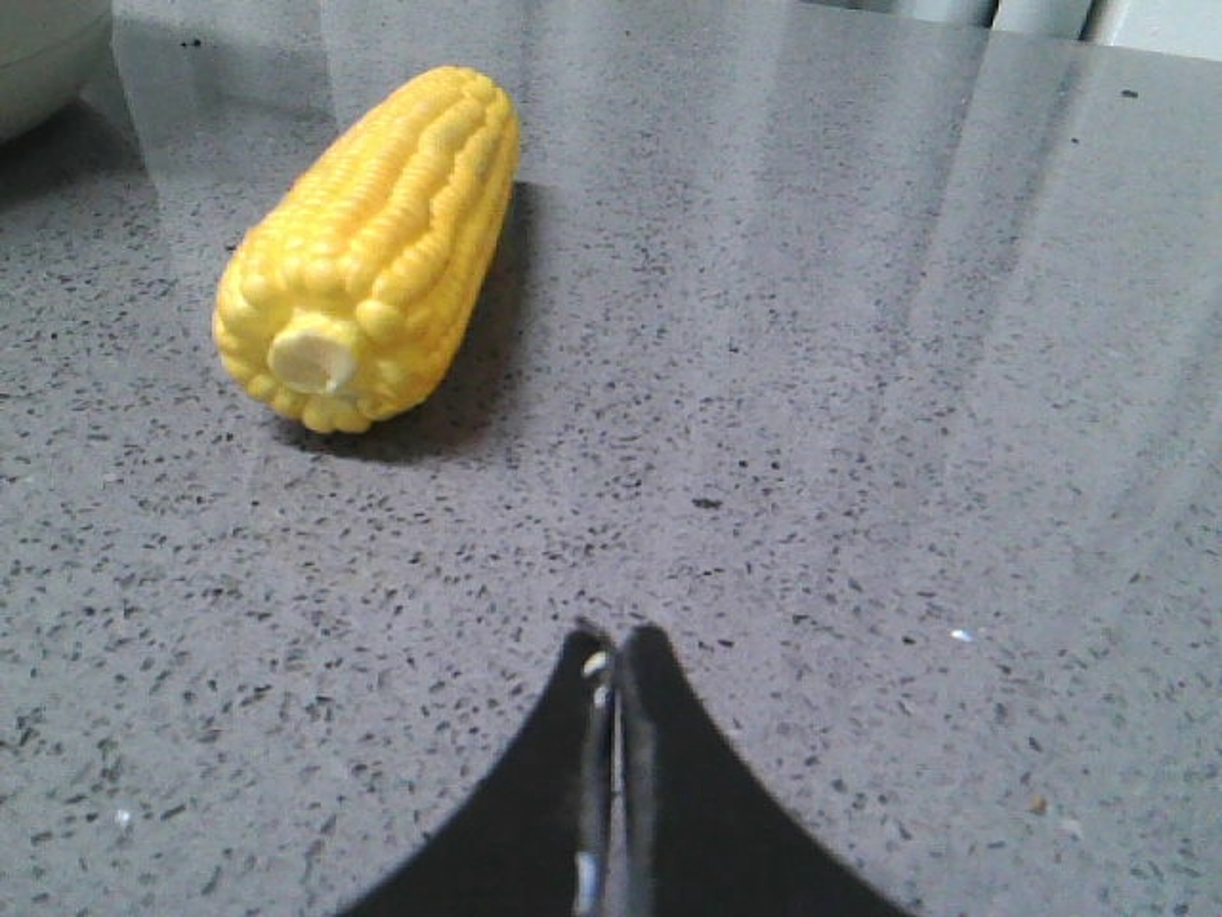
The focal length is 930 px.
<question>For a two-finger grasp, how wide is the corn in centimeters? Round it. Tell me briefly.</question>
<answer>Side to side, the width of the corn is about 5 centimeters.</answer>
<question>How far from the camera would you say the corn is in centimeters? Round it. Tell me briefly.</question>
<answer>In this image, the depth of the corn is roughly 18 centimeters.</answer>
